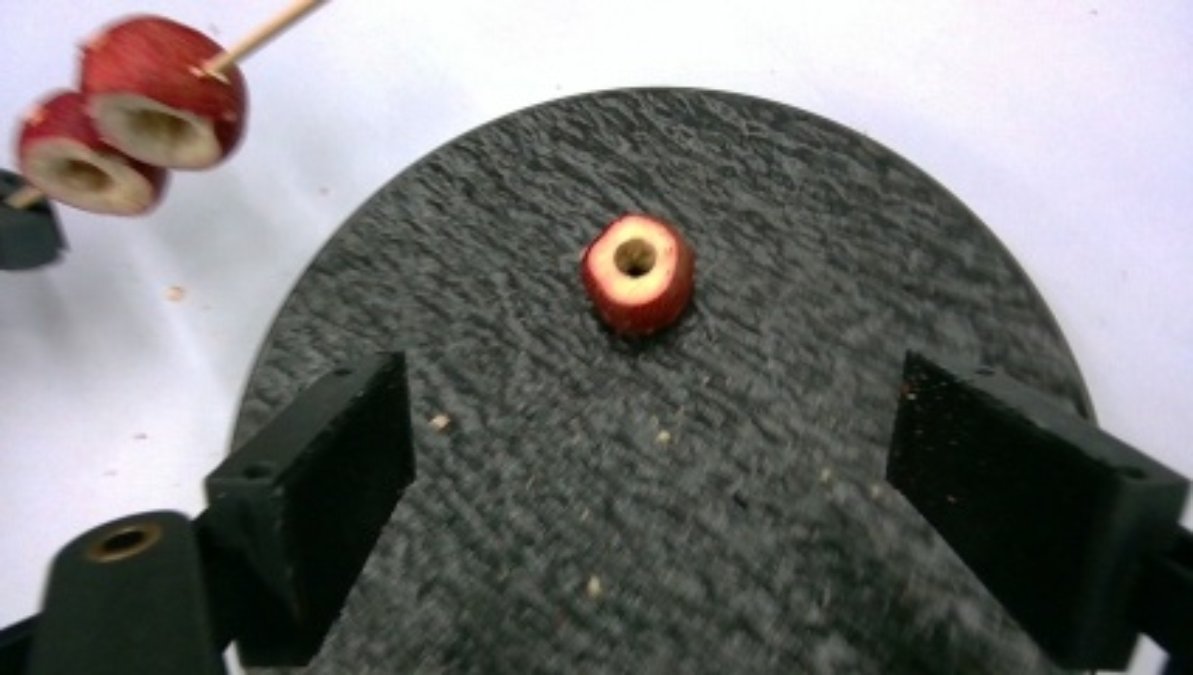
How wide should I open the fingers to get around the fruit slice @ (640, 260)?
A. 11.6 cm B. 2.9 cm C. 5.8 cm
B
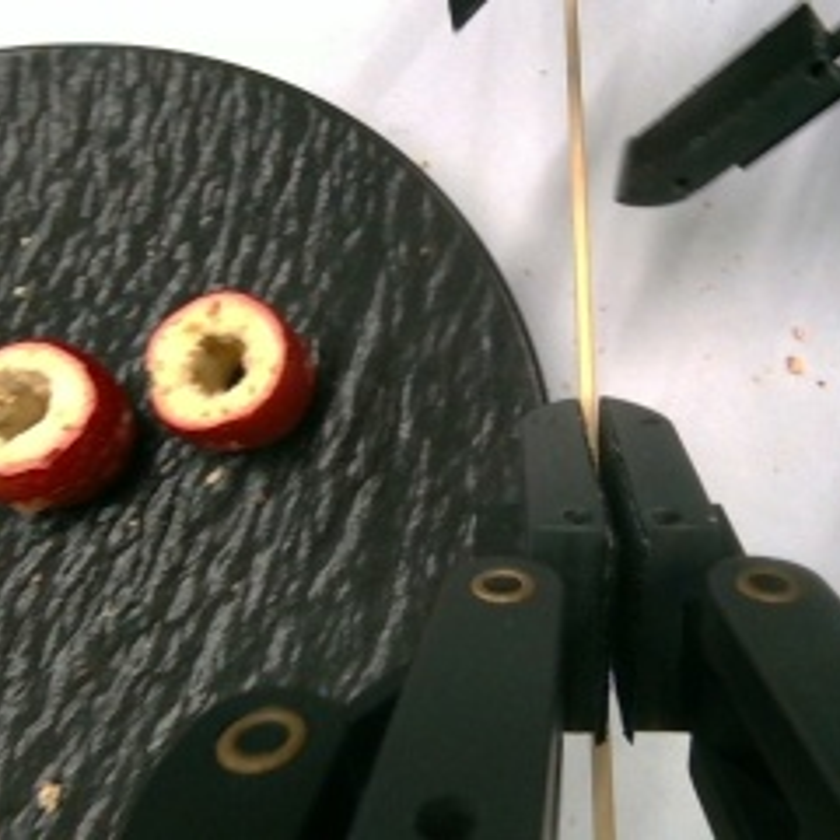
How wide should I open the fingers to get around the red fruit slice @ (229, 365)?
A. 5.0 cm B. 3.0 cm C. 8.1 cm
B
